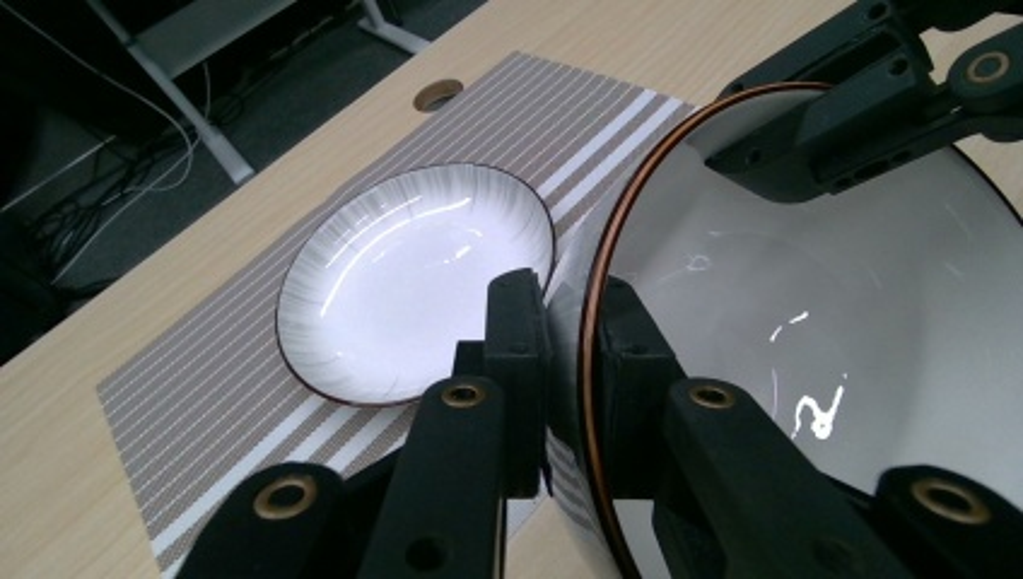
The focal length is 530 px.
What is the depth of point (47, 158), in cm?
188.3
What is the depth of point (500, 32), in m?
0.527
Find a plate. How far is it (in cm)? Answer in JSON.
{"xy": [396, 266], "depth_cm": 35.9}
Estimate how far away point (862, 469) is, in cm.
14.3
